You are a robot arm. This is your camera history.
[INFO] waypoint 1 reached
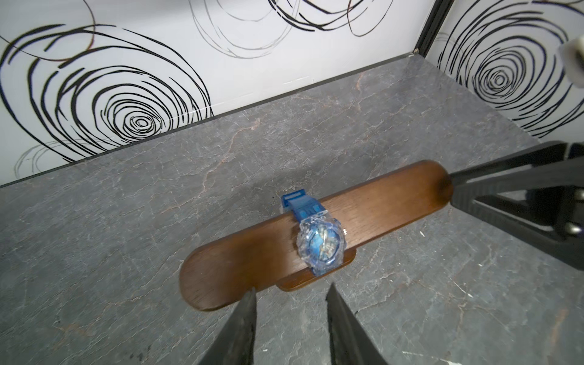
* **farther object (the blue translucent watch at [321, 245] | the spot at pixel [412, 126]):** spot at pixel [412, 126]
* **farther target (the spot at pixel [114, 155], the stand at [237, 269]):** spot at pixel [114, 155]
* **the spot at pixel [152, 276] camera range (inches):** 12
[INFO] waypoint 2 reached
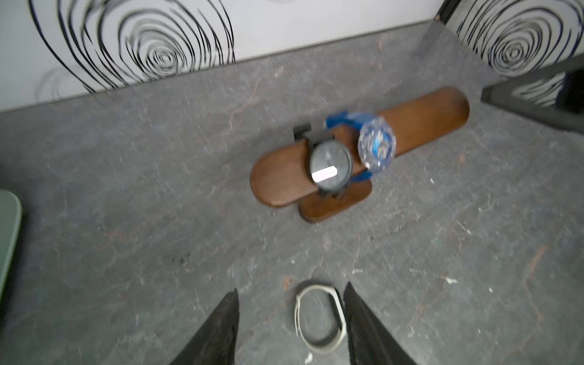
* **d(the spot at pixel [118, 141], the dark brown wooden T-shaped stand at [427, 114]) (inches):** 18
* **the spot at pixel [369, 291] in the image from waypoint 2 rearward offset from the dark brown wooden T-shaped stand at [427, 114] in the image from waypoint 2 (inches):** 3
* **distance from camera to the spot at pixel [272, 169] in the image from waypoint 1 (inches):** 15
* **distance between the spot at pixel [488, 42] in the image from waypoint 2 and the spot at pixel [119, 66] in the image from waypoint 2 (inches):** 35
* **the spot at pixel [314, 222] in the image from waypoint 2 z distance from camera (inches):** 12
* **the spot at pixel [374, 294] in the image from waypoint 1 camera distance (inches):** 11
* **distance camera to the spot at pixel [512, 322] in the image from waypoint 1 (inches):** 10
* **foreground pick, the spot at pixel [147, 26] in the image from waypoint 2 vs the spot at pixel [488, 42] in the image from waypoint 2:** spot at pixel [147, 26] in the image from waypoint 2
